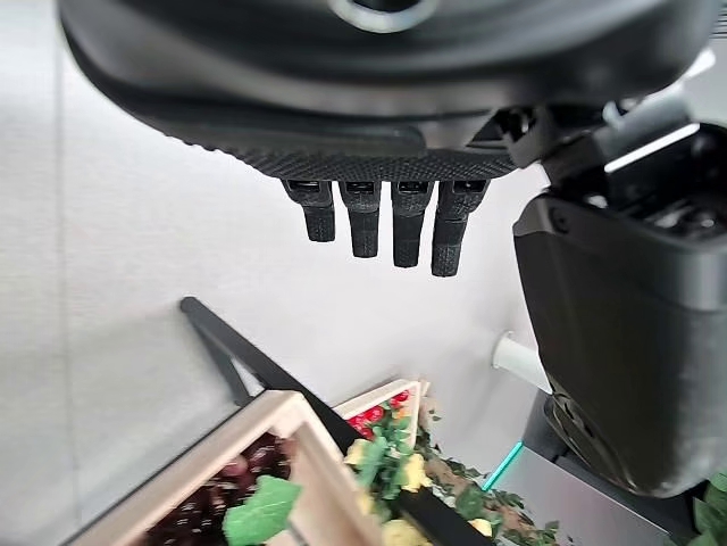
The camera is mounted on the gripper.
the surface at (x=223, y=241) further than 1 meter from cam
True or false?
False.
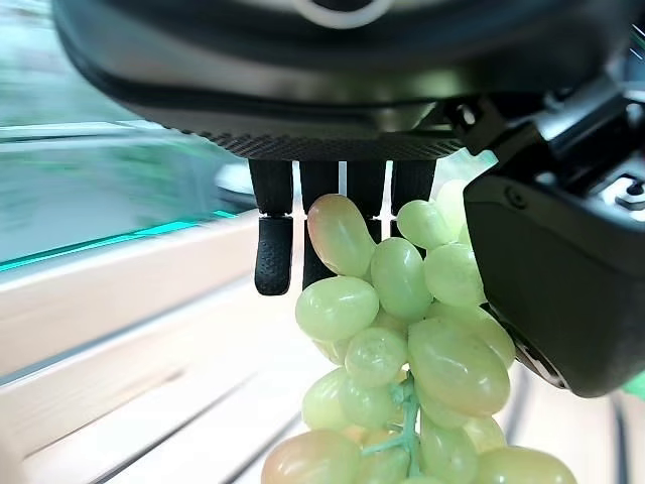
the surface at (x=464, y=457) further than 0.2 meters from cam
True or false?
False.
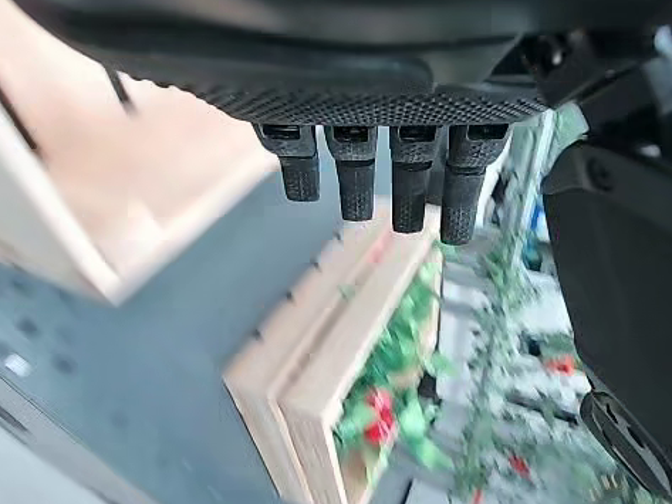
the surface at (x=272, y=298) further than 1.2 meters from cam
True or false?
False.
